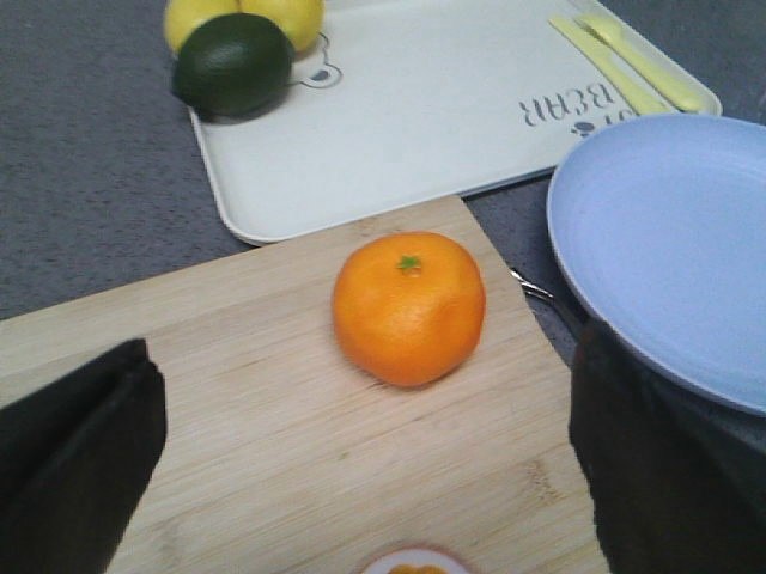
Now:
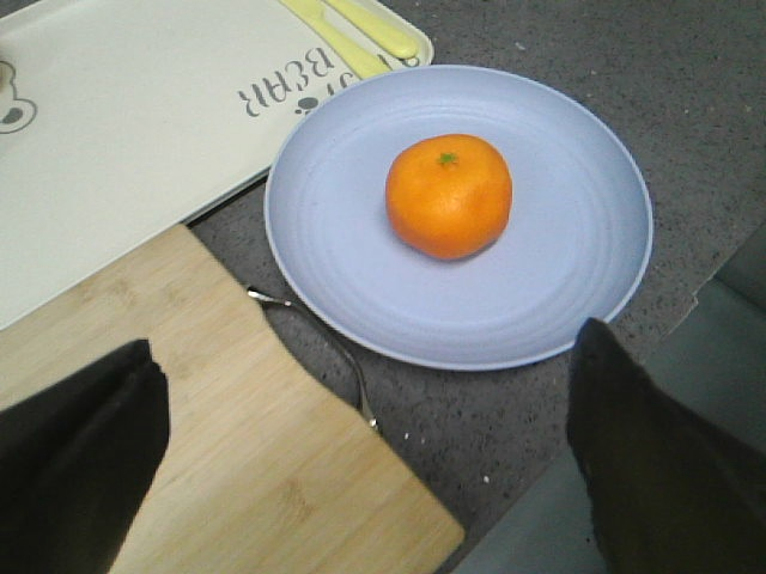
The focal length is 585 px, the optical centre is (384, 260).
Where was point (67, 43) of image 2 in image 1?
[374, 30]
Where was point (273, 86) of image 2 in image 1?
[553, 105]
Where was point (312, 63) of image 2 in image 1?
[593, 95]
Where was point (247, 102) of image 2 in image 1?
[526, 112]
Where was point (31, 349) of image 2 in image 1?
[314, 260]
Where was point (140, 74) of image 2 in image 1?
[432, 69]
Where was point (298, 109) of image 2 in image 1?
[574, 129]
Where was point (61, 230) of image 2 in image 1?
[346, 175]
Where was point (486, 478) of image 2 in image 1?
hidden
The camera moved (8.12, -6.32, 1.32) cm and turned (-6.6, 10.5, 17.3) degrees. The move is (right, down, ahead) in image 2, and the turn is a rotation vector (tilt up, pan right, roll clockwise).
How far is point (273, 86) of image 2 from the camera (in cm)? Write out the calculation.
Same point in image 1: (553, 105)
Lens distortion: small
Without the rotation = (553, 105) rotated by (6.6, -10.5, -17.3) degrees = (384, 8)
Disparity in x = 384 - 273 = 111 px
Pixels from centre = 384 - 384 = 0 px
Depth = (focal length * move right - pixels from centre * move ahead) / disparity = (585 * 8.12 - 0 * 1.32) / 111 = (4750.2 - 0) / 111 = 4750.2 / 111 = 42.8 cm
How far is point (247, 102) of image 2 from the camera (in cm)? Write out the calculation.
Same point in image 1: (526, 112)
Lens distortion: small
Without the rotation = (526, 112) rotated by (6.6, -10.5, -17.3) degrees = (360, 22)
Disparity in x = 360 - 247 = 113 px
Pixels from centre = 360 - 384 = -24 px
Depth = (focal length * move right - pixels from centre * move ahead) / disparity = (585 * 8.12 - (-24) * 1.32) / 113 = (4750.2 - (-31.68)) / 113 = 4781.88 / 113 = 42.3 cm
